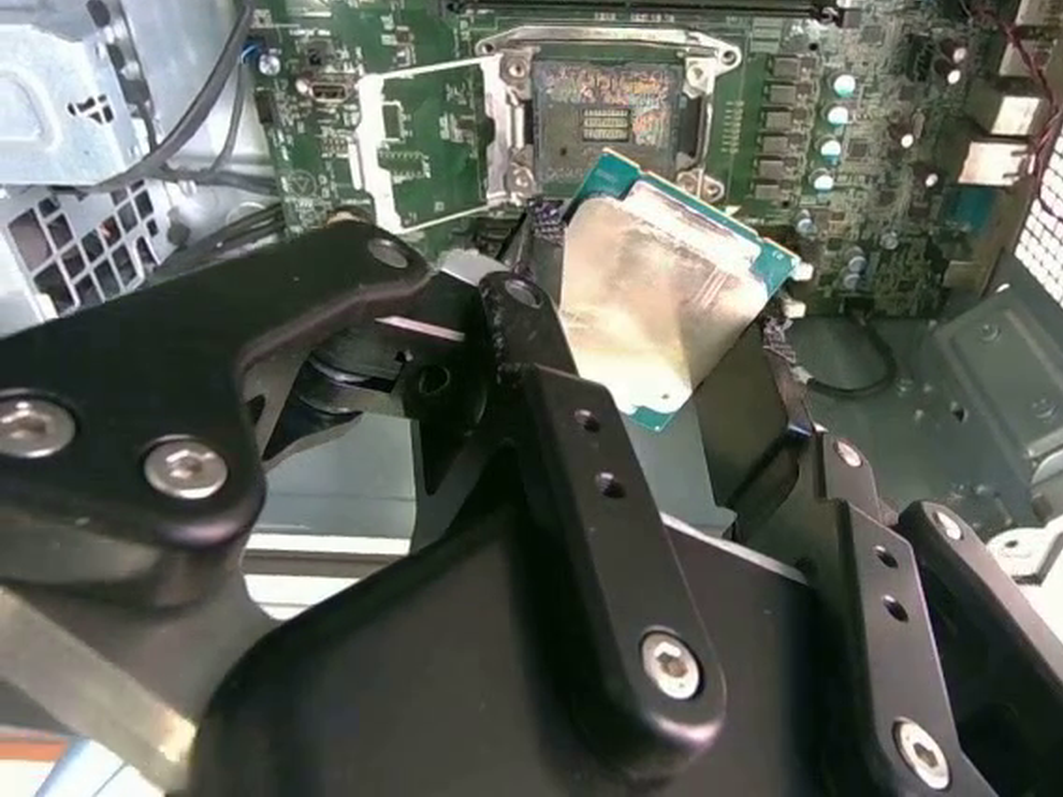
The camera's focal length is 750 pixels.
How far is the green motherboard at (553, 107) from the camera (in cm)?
30.2
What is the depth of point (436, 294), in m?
0.11
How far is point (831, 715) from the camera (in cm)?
7.1
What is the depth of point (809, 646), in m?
0.08
